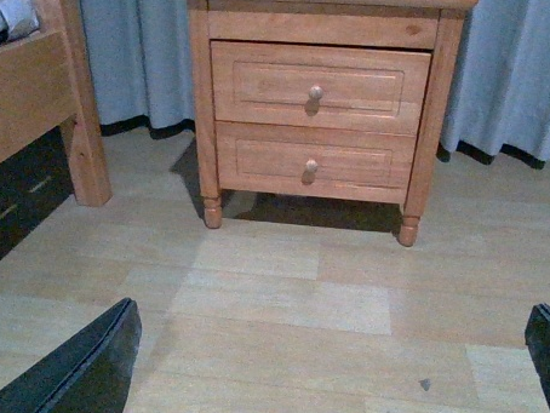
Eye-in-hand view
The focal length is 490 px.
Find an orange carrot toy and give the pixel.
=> not in this picture
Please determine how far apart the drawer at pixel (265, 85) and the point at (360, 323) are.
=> about 43.9 centimeters
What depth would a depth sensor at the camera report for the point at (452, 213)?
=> about 110.0 centimeters
